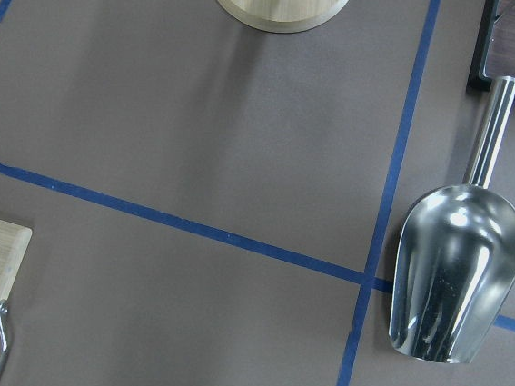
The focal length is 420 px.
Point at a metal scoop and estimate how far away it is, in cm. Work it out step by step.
Location: (462, 233)
Edges: (438, 361), (495, 79)
Span in pixels = √((495 − 438)² + (361 − 79)²) = 288 px
Real span ≈ 23.3 cm
Depth = focal length × real span ÷ span in pixels = 420 × 23.3 ÷ 288 = 34.0 cm
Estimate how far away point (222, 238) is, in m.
0.36
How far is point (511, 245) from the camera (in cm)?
32.4
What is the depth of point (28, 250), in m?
0.36
